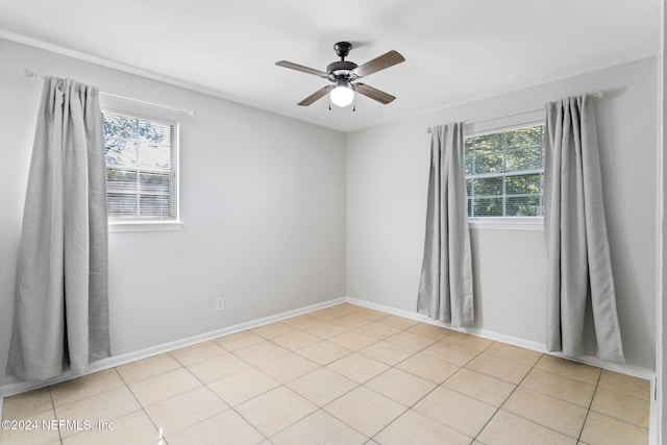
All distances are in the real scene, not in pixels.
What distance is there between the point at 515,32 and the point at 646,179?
1545 millimetres

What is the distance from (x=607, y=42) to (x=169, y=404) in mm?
3909

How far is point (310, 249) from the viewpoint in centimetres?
439

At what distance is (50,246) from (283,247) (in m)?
2.21

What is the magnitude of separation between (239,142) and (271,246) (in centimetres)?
122

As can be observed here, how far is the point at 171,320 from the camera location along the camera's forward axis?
315 cm

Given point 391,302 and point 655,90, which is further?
point 391,302

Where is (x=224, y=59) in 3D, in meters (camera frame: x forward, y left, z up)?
(2.67, 0.86, 1.28)

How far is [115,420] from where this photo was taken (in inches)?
82.0

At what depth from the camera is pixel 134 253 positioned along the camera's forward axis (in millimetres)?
2918

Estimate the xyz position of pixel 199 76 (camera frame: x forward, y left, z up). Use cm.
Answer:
(298, 118, 129)

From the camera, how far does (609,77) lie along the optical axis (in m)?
2.74

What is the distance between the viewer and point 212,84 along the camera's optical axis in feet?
10.4

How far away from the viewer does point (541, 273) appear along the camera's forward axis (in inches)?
123

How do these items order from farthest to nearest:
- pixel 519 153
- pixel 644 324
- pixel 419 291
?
1. pixel 419 291
2. pixel 519 153
3. pixel 644 324

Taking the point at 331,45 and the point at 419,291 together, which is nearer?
the point at 331,45

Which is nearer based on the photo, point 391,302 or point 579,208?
point 579,208

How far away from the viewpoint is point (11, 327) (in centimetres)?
237

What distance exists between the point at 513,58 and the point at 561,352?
99.0 inches

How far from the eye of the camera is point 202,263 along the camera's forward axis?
3365 mm

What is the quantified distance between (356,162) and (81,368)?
12.0 feet

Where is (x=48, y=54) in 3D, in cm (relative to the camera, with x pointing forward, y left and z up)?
(248, 209, 123)

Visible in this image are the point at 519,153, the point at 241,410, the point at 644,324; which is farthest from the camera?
the point at 519,153
